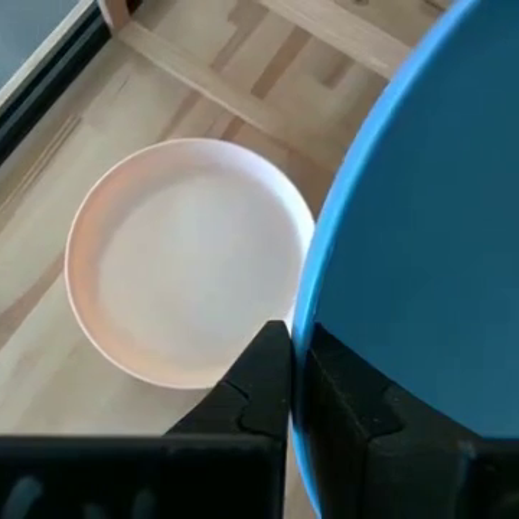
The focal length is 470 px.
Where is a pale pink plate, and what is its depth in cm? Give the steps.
Location: (192, 229)
Edges: (88, 335), (286, 178)
Span in the image = √((286 − 88)² + (335 − 178)²) = 253 px
Real span ≈ 18.5 cm
Distance = focal length × real span / span in the image = 470 × 18.5 / 253 = 34.4 cm
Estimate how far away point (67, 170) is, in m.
0.37
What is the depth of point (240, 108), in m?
0.38
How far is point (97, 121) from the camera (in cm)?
38.2
